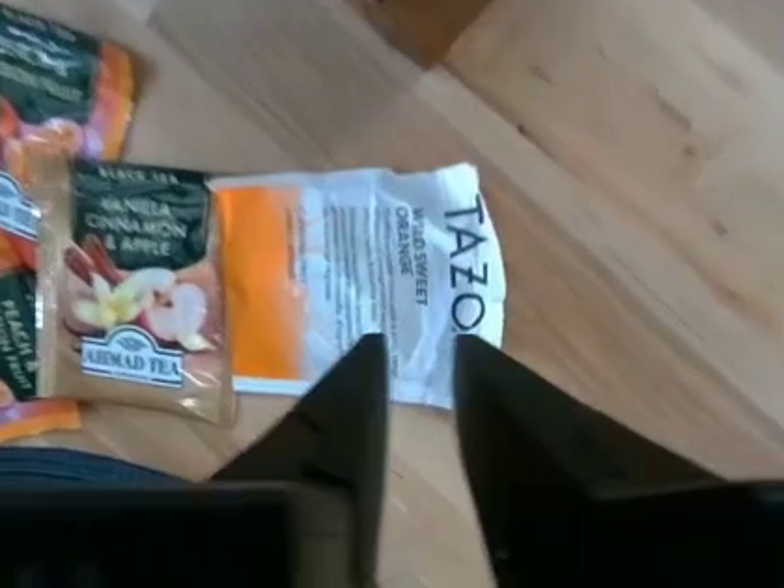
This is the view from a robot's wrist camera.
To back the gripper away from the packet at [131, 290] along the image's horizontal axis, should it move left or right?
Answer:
right
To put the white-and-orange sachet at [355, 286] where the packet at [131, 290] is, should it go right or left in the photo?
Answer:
left
